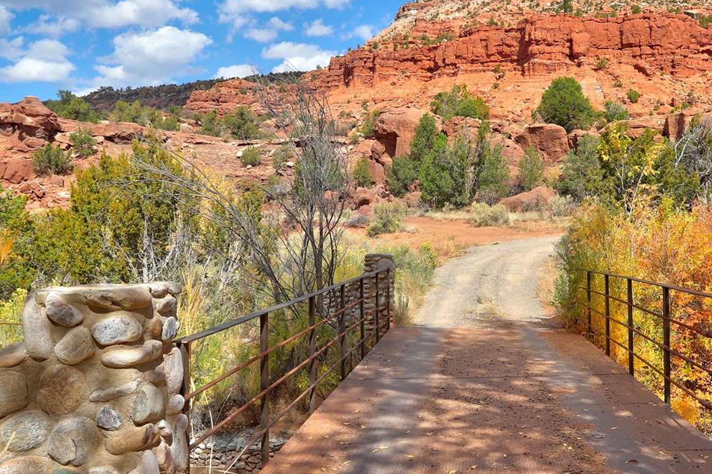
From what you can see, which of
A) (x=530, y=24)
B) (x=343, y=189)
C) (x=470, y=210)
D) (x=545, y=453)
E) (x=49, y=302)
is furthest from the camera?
(x=530, y=24)

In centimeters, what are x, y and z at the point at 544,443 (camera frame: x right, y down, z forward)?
(144, 158, 463)

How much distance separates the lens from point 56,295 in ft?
9.85

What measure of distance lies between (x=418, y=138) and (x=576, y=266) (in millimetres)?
30802

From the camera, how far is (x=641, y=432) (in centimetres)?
472

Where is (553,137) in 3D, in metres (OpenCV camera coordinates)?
(14.70, -7.41, 45.48)

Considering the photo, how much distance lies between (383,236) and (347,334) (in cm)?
1831

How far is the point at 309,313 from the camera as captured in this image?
6.15 m

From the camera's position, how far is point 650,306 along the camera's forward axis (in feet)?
29.0

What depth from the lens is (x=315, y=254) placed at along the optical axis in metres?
8.38

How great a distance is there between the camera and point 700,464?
3.95m

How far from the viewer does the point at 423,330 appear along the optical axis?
36.6 ft

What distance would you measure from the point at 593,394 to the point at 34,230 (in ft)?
33.0

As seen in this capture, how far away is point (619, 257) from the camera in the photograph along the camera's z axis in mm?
9893

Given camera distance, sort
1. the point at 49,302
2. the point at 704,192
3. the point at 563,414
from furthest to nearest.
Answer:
the point at 704,192 > the point at 563,414 > the point at 49,302

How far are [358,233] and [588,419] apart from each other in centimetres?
2135

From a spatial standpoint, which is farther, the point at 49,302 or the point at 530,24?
the point at 530,24

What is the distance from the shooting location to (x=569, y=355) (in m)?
8.25

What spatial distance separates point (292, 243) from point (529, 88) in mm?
56759

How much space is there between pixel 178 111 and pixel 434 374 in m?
60.9

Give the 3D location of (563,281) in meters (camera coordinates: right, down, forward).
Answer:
(4.13, 0.89, 12.08)

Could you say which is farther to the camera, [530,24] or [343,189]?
[530,24]

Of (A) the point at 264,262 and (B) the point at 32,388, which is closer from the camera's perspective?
(B) the point at 32,388
